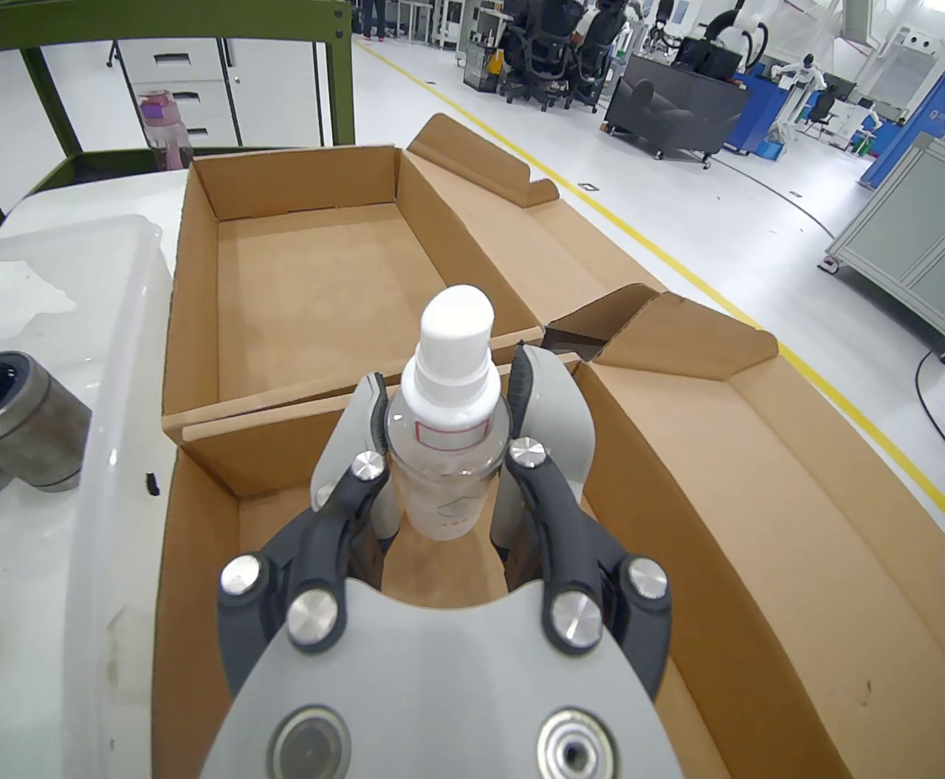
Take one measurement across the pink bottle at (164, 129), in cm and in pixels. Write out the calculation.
Physical span ≈ 7.6 cm
Edge pixels: (145, 135), (184, 124)
Span in pixels = √((184 − 145)² + (135 − 124)²) = 41 px
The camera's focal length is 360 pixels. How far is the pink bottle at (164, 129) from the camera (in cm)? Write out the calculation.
Distance = focal length × physical span ÷ span in pixels = 360 × 7.6 ÷ 41 = 66.7 cm
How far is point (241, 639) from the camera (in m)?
0.06
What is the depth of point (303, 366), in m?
0.27
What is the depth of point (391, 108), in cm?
287.5
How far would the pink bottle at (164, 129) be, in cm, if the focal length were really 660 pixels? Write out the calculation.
Distance = focal length × physical span ÷ span in pixels = 660 × 7.6 ÷ 41 = 122.3 cm
